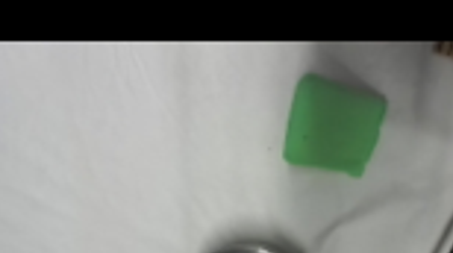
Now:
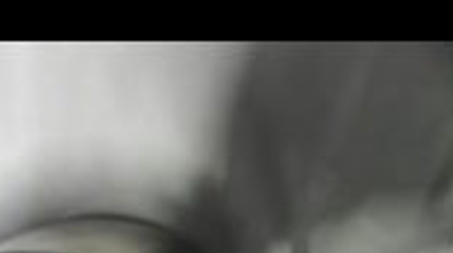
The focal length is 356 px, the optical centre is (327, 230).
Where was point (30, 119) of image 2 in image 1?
[179, 226]
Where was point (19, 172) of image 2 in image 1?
[178, 244]
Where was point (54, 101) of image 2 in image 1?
[185, 218]
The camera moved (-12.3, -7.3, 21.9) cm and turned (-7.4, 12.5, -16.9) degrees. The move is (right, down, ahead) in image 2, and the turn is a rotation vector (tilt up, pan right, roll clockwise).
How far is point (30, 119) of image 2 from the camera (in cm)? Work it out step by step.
In image 1: (179, 226)
Lens distortion: small
Without the rotation = (179, 226) rotated by (7.4, -12.5, 16.9) degrees = (90, 115)
Shift in x = 90 − 30 = 60 px
Pixels from centre = 90 − 327 = -237 px
Depth = (focal length × move right − pixels from centre × move ahead) ÷ shift = (356 × (-12.3) − (-237) × 21.9) ÷ 60 = (-4378.8 − (-5190.3)) ÷ 60 = 811.5 ÷ 60 = 13.5 cm
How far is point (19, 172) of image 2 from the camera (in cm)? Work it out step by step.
In image 1: (178, 244)
Lens distortion: small
Without the rotation = (178, 244) rotated by (7.4, -12.5, 16.9) degrees = (84, 134)
Shift in x = 84 − 19 = 65 px
Pixels from centre = 84 − 327 = -243 px
Depth = (focal length × move right − pixels from centre × move ahead) ÷ shift = (356 × (-12.3) − (-243) × 21.9) ÷ 65 = (-4378.8 − (-5321.7)) ÷ 65 = 942.9 ÷ 65 = 14.5 cm
